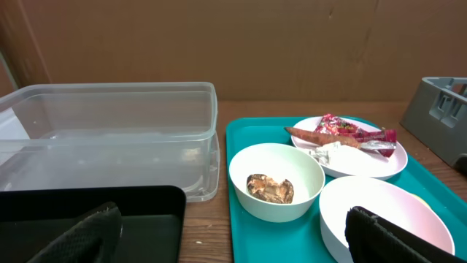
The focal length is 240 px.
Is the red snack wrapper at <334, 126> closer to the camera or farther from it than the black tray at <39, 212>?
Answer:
farther
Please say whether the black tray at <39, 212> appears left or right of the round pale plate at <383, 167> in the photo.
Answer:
left
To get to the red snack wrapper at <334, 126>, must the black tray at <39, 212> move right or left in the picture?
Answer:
right
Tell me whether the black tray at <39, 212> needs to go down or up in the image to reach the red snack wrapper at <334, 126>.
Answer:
up
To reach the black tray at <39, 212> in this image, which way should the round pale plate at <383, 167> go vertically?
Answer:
down
